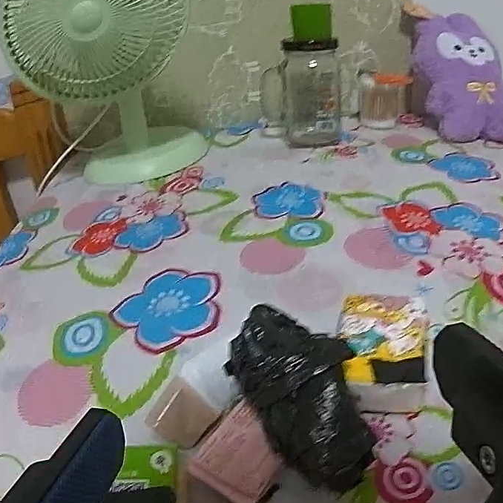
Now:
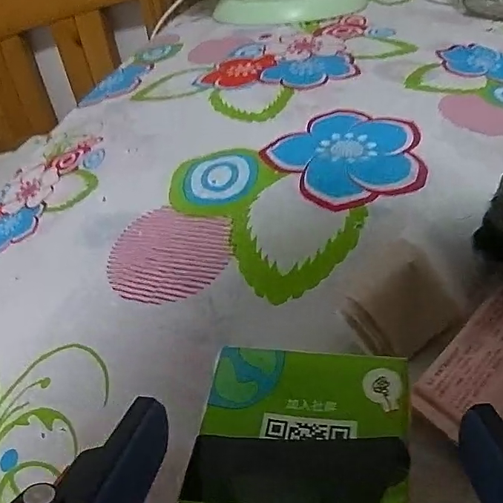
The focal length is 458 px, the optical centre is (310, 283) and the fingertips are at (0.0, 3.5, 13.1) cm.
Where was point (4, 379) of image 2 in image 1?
out of view
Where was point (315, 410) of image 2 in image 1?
[127, 475]
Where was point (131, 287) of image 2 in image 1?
[33, 416]
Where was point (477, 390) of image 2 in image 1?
[228, 459]
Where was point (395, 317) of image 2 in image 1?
[175, 421]
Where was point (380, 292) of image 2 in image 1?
[164, 408]
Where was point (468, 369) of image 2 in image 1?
[223, 448]
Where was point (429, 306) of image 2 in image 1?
[195, 413]
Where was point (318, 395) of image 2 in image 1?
[129, 468]
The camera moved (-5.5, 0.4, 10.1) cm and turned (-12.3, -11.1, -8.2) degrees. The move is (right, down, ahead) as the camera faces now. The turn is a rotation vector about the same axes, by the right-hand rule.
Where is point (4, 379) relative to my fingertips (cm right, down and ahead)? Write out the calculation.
Same point in image 1: out of view, so can't triangulate
Depth ≈ 14.7 cm
Right of the camera ≈ -12.0 cm
Down from the camera ≈ 3.8 cm
From the fingertips = (right, down, depth) - fingertips = (-12.0, 3.8, 14.7) - (0.0, 3.5, 13.1) = (-12.0, 0.3, 1.6) cm
Is that point where the fingertips would close? no
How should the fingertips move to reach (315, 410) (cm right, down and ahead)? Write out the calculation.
Same point in image 1: (127, 475)
Lens distortion: too large to triangulate
Depth ≈ 11.0 cm
Right of the camera = (x - centre x) · depth / focal length = (315 - 310) · 11.0 / 458 = 0.1 cm
Down from the camera = (y - centre y) · depth / focal length = (410 - 283) · 11.0 / 458 = 3.1 cm
From the fingertips = (right, down, depth) - fingertips = (0.1, 3.1, 11.0) - (0.0, 3.5, 13.1) = (0.1, -0.4, -2.1) cm
Is that point where the fingertips would close? yes
